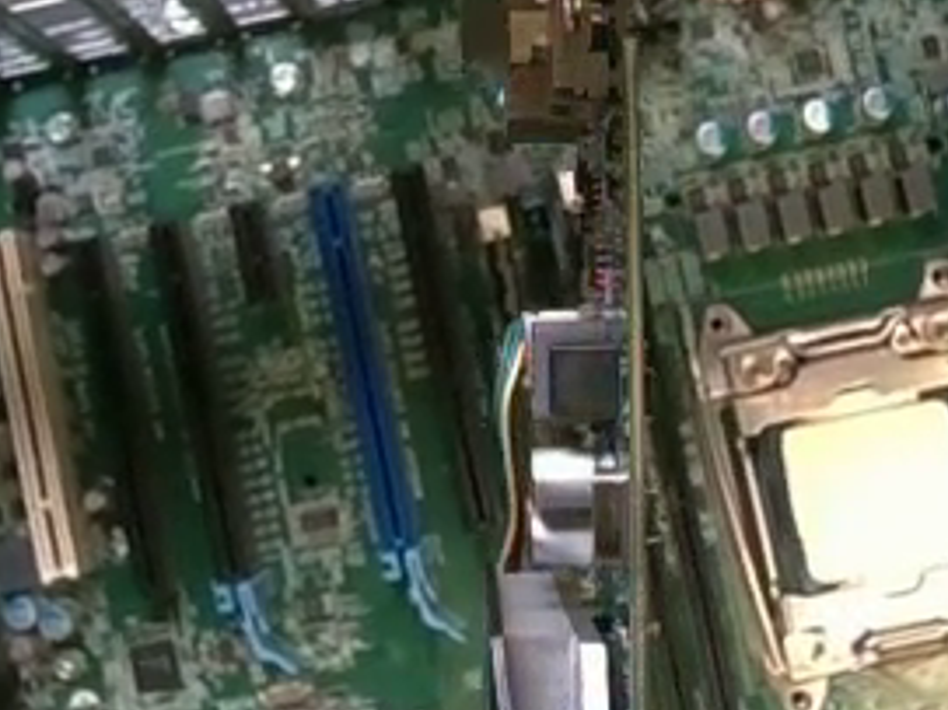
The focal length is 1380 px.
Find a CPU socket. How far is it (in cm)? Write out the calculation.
Pixel: (862, 456)
Opposite edges: (845, 324), (913, 656)
Size in pixels = √((913 - 845)² + (656 - 324)²) = 339 px
Actual size ≈ 8.2 cm
Depth = focal length × actual size / size in pixels = 1380 × 8.2 / 339 = 33.4 cm
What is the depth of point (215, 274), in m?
0.35
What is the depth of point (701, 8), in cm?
34.7
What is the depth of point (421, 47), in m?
0.35
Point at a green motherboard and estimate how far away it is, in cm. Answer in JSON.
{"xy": [204, 201], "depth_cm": 35.0}
